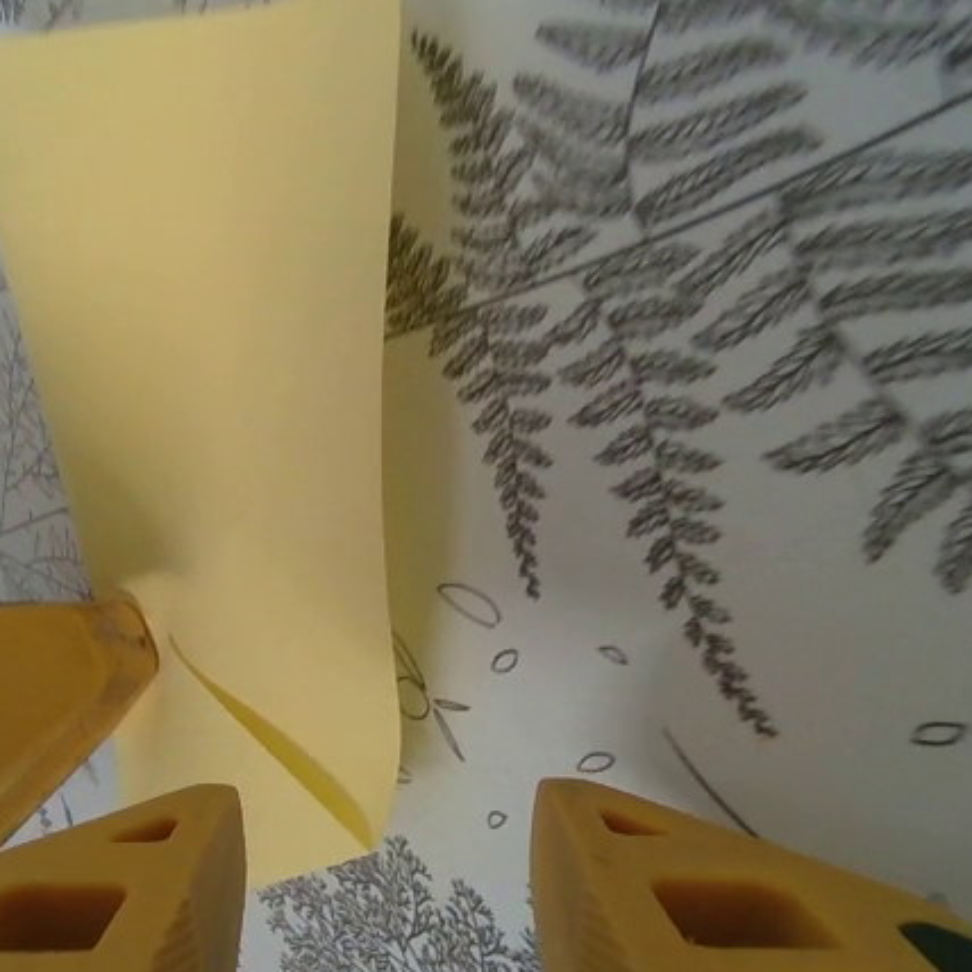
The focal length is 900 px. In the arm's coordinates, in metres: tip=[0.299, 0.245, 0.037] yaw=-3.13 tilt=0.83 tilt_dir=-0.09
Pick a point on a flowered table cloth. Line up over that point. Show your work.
Flowered table cloth: at (748, 291)
Going straight down, the gripper lands at: (533, 731)
Gap right in the image ≈ 0.019 m
Gap up in the image ≈ 0.055 m
Image right, in the arm's axes = (cos(yaw), sin(yaw)) = (cos(-3.13), sin(-3.13)) = (-1.000, -0.012)
Image up, in the arm's axes = (-sin(yaw), cos(yaw)) = (0.012, -1.000)
Move = gap right * image right + gap up * image up = 0.019 * (-1.000, -0.012) + 0.055 * (0.012, -1.000) = (-0.018, -0.055) m
New position = tip + move = (0.299, 0.245) + (-0.018, -0.055) = (0.281, 0.190) m
Length of the move = sqrt((-0.018)^2 + (-0.055)^2) = 0.058 m
Lined up already (within 0.02 m)? 0.058 >= 0.02, so no
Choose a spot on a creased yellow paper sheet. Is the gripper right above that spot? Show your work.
Creased yellow paper sheet: at (187, 173)
Going straight down, the gripper lands at: (533, 731)
Gap right in the image ≈ -0.059 m
Gap up in the image ≈ 0.063 m
Image right, in the arm's axes = (cos(yaw), sin(yaw)) = (cos(-3.13), sin(-3.13)) = (-1.000, -0.012)
Image up, in the arm's axes = (-sin(yaw), cos(yaw)) = (0.012, -1.000)
Move = gap right * image right + gap up * image up = -0.059 * (-1.000, -0.012) + 0.063 * (0.012, -1.000) = (0.060, -0.062) m
New position = tip + move = (0.299, 0.245) + (0.060, -0.062) = (0.359, 0.183) m
Length of the move = sqrt(0.060^2 + (-0.062)^2) = 0.086 m
Lined up (within 0.02 m)? 0.086 >= 0.02, so no
